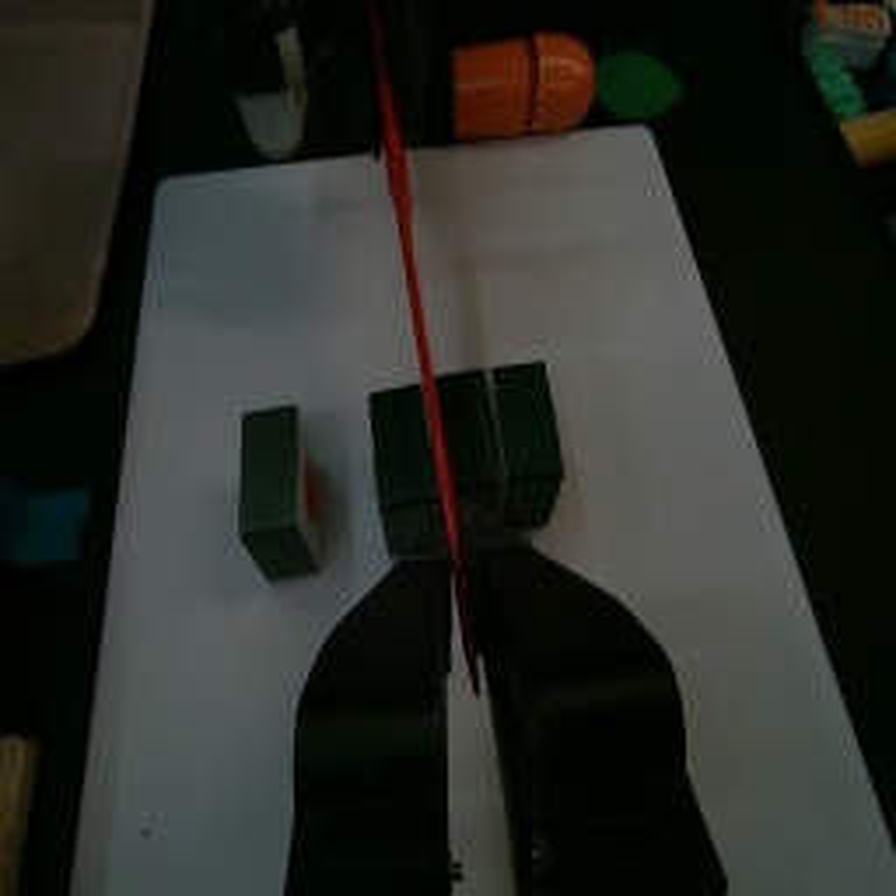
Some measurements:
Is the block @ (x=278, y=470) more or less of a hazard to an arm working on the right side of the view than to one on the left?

less

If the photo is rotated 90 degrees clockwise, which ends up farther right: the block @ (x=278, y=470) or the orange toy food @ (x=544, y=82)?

the orange toy food

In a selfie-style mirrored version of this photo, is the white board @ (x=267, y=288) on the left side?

no

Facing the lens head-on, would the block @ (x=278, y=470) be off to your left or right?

right

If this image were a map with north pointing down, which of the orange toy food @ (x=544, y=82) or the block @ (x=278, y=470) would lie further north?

the block

